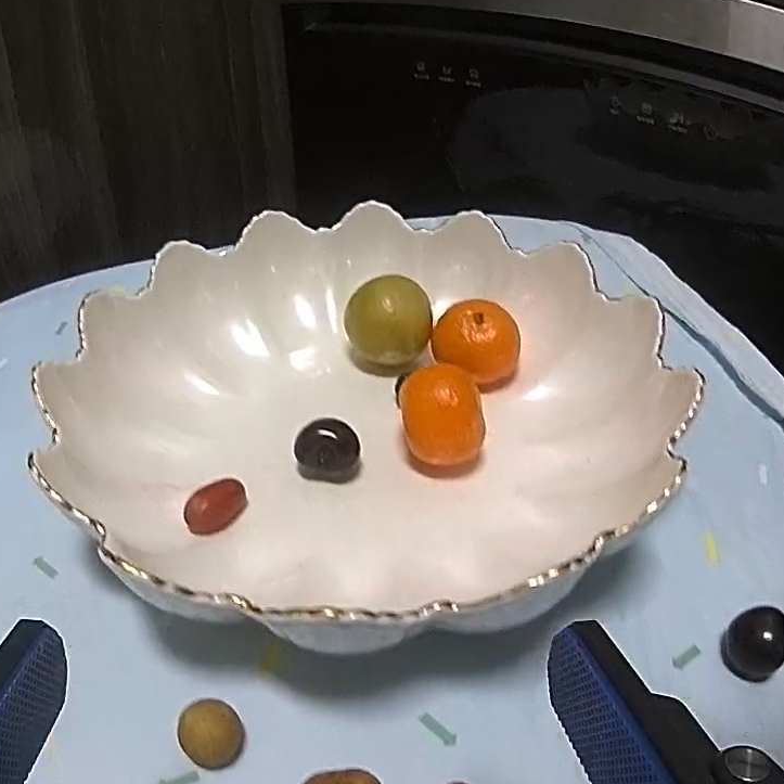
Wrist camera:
Prompt: If I poke the white scalloped bowl seen at (191, 381) on its left side, will it slide toward the centre of the photo?
Response: yes

Prompt: Trimming one side off the image so that the white scalloped bowl seen at (191, 381) stays in, which side goes, the left or right?
Response: right

